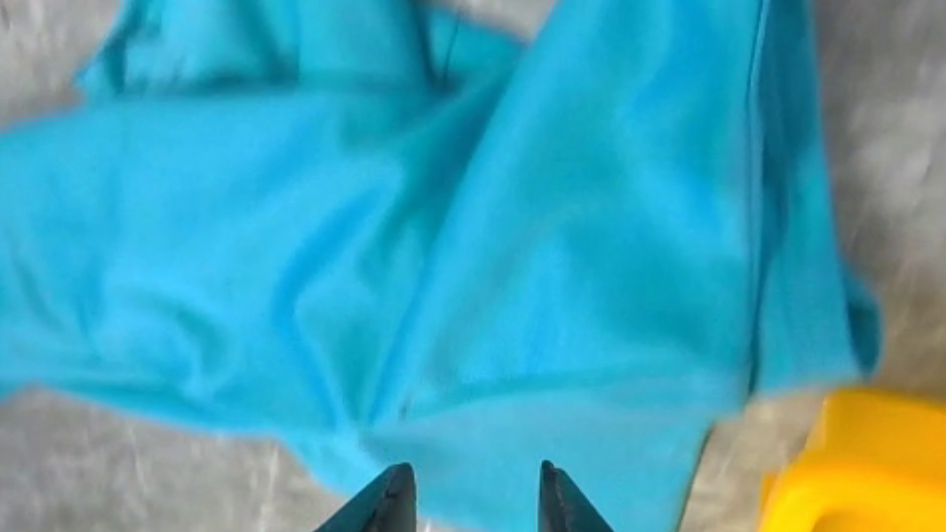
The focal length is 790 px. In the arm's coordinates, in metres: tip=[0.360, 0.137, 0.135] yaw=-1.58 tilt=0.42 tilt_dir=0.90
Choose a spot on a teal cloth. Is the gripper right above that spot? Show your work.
Teal cloth: at (347, 224)
Spot straight below the gripper: (587, 282)
Gap right in the image ≈ -0.074 m
Gap up in the image ≈ 0.004 m
Image right, in the arm's axes = (cos(yaw), sin(yaw)) = (cos(-1.58), sin(-1.58)) = (-0.009, -1.000)
Image up, in the arm's axes = (-sin(yaw), cos(yaw)) = (1.000, -0.009)
Move = gap right · image right + gap up · image up = -0.074 · (-0.009, -1.000) + 0.004 · (1.000, -0.009) = (0.005, 0.074) m
Target = tip + move = (0.360, 0.137) + (0.005, 0.074) = (0.365, 0.211) m
Distance to move = √(0.005² + 0.074²) = 0.074 m
Lined up (within 0.02 m)? 0.074 ≥ 0.02, so no
